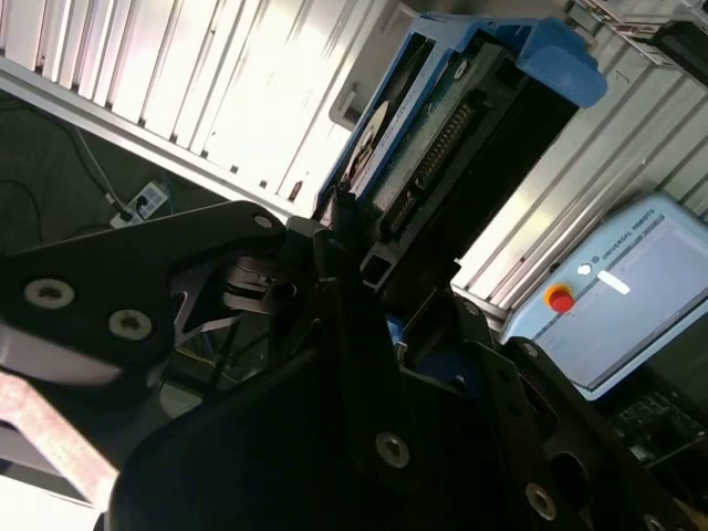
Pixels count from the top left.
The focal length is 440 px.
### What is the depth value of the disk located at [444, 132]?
Somewhere near 11.4 cm.

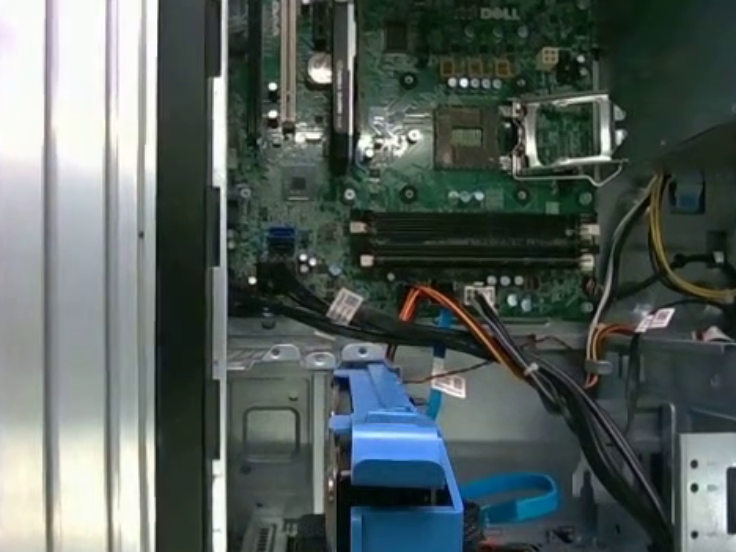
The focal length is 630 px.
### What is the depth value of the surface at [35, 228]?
Somewhere near 40.3 cm.

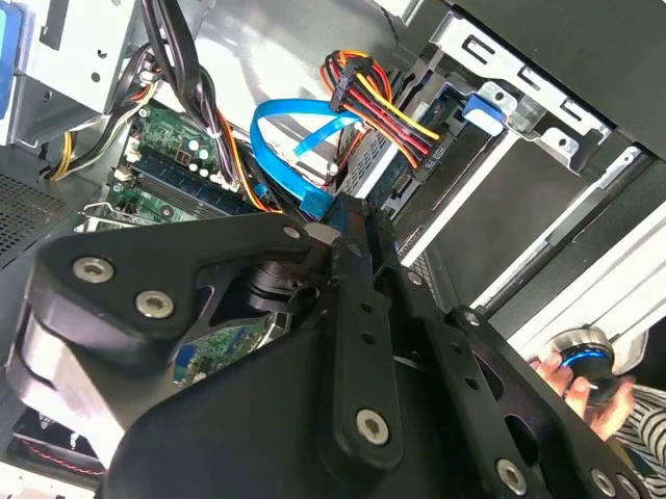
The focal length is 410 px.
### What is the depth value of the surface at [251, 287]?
Somewhere near 10.9 cm.

